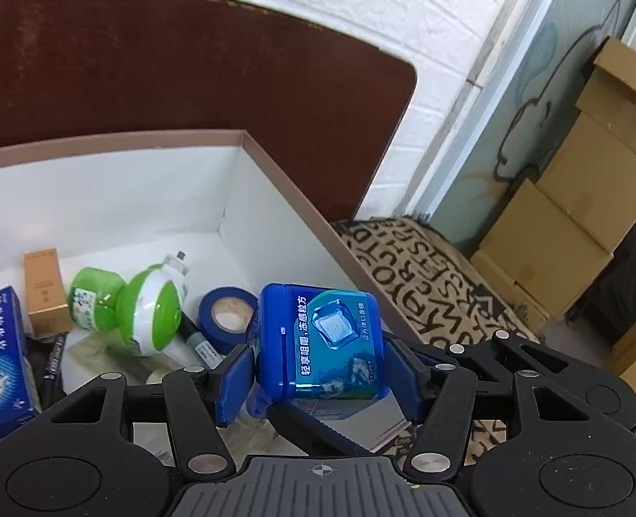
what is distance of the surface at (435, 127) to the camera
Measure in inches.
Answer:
The camera is 24 in from the surface at (435, 127).
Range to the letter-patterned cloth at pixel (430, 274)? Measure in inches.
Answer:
It's about 19 in away.
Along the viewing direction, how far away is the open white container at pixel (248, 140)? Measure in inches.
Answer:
Roughly 12 in from the viewpoint.
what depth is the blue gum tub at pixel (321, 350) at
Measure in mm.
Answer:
Depth: 136 mm.
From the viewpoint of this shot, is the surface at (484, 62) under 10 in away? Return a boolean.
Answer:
false
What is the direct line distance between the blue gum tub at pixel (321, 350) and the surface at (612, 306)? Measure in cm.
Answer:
About 207 cm, straight-line.
